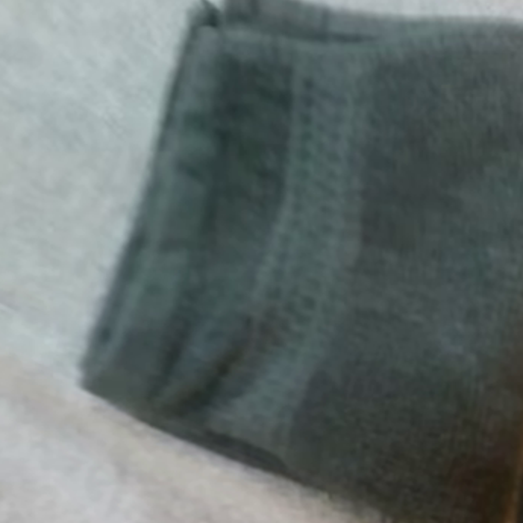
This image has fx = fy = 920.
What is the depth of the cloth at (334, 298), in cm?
30.4
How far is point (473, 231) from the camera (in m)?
0.286
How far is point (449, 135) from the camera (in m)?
0.293
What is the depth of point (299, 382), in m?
0.303
